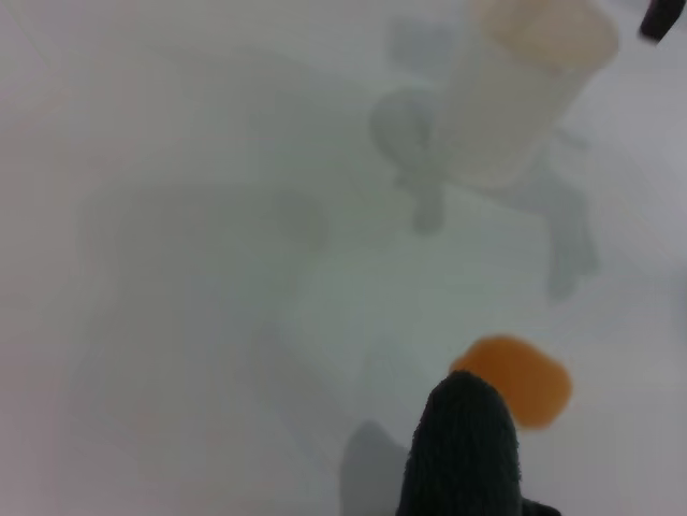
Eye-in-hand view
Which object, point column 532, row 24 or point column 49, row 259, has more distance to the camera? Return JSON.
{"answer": "point column 532, row 24"}
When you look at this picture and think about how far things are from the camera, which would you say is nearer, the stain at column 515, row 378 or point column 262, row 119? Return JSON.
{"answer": "stain at column 515, row 378"}
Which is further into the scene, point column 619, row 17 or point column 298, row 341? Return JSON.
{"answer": "point column 619, row 17"}
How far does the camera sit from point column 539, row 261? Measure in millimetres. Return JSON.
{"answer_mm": 319}
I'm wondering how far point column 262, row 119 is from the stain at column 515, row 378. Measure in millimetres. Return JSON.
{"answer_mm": 177}
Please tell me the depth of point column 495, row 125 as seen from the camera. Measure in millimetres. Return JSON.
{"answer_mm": 297}
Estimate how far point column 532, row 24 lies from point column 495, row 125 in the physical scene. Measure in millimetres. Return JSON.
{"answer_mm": 51}
